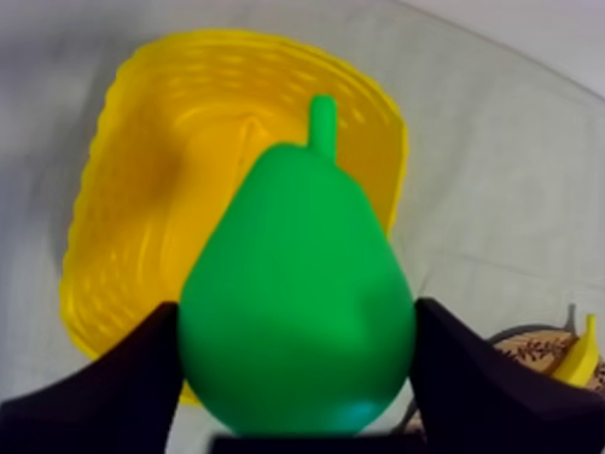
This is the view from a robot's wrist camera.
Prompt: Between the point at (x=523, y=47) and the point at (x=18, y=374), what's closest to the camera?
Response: The point at (x=18, y=374)

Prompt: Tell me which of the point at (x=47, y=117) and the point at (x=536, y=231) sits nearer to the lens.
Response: The point at (x=47, y=117)

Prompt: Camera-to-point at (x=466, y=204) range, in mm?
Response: About 418 mm

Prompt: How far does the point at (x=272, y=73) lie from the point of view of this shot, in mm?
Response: About 313 mm

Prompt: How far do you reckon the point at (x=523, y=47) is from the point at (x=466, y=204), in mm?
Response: About 177 mm

